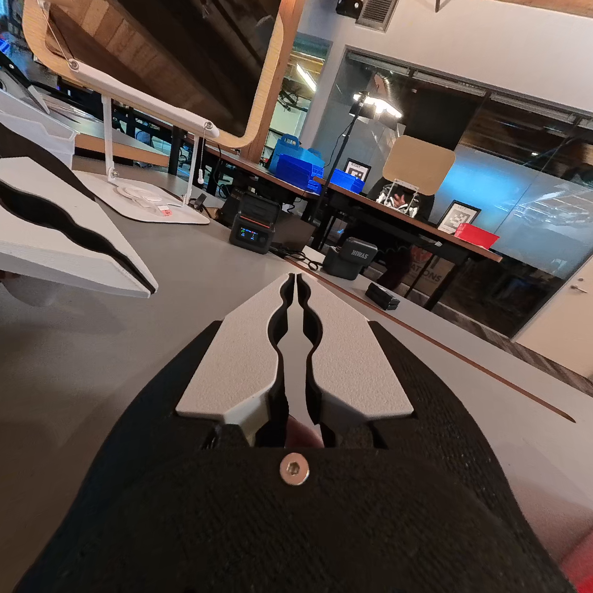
Tell me which of the spot at 87,124 and the spot at 548,276 sits nearer to the lens. Answer in a sentence.
Answer:
The spot at 87,124 sits closer.
Are the camera and the spot at 489,288 less than 7 ft apart?
Answer:
Nope.
Range to the spot at 541,29? Answer in a sentence.
Answer:
The depth is 8.2 ft.
How far is the spot at 436,176 from me, looking through this camera? Answer in a sentence.
Answer:
The spot at 436,176 sits about 4.5 ft away.
What distance separates the spot at 436,176 from the spot at 193,535? Tell me briefly.
Answer:
Roughly 5.6 ft.
Tell me the distance from the viewpoint to the spot at 454,182. Answer in a sentence.
Answer:
I'd estimate 10.5 ft.
